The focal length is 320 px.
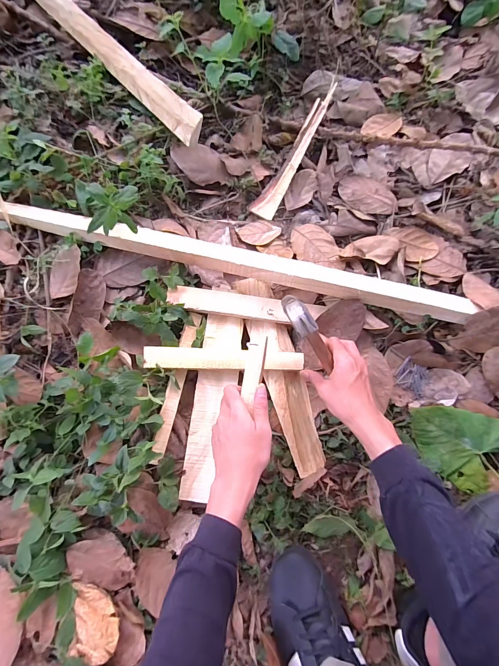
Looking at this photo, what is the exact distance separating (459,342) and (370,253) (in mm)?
221

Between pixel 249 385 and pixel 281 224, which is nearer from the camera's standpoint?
pixel 249 385

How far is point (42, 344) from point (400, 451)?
57.9 centimetres

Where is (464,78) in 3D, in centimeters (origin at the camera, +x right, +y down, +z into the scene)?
(46.3, -54.8, 69.9)

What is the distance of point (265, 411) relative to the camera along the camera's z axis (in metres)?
0.453

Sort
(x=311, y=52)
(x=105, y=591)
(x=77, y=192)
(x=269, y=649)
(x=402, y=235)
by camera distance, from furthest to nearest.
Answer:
(x=311, y=52) → (x=402, y=235) → (x=77, y=192) → (x=105, y=591) → (x=269, y=649)

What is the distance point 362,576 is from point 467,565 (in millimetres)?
227

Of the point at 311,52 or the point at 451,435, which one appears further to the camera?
the point at 311,52

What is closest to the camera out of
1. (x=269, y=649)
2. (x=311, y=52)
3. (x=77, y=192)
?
(x=269, y=649)

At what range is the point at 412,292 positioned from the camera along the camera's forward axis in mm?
554

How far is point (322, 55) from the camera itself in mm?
722

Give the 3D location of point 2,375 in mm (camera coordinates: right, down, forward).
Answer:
(-371, 63, 487)

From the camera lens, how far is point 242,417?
0.442m

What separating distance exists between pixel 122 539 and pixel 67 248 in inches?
18.92

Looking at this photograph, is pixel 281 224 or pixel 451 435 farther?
pixel 281 224

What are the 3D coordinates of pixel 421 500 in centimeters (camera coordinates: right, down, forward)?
(18.6, 18.1, 35.2)

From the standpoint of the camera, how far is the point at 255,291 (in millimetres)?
589

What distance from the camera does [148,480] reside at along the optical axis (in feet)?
1.658

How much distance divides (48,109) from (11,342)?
446 millimetres

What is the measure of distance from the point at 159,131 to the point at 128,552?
72.7cm

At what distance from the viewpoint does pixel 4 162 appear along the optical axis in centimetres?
56.8

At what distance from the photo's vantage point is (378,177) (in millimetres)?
657

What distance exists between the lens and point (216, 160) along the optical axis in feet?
2.042
